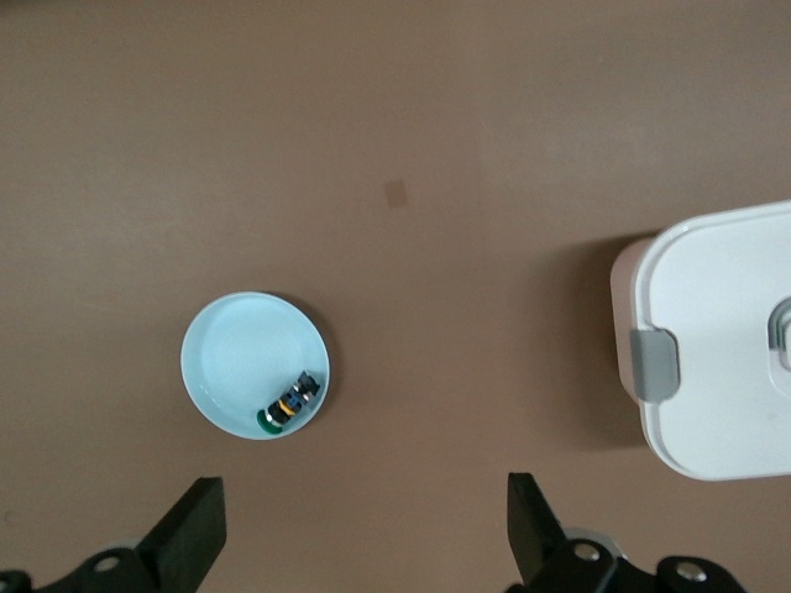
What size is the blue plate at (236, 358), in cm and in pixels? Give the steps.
Real span ≈ 18.5 cm
Edge pixels: (181, 365), (329, 365)
Span in the image = 329 − 181 = 148 px
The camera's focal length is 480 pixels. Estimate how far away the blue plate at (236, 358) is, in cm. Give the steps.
Distance from the camera = focal length × real span / span in the image = 480 × 18.5 / 148 = 60.0 cm
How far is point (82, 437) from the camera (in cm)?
63.3
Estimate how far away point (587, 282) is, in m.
0.56
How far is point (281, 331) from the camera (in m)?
0.59
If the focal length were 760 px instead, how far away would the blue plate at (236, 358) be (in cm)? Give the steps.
Distance from the camera = focal length × real span / span in the image = 760 × 18.5 / 148 = 95.0 cm
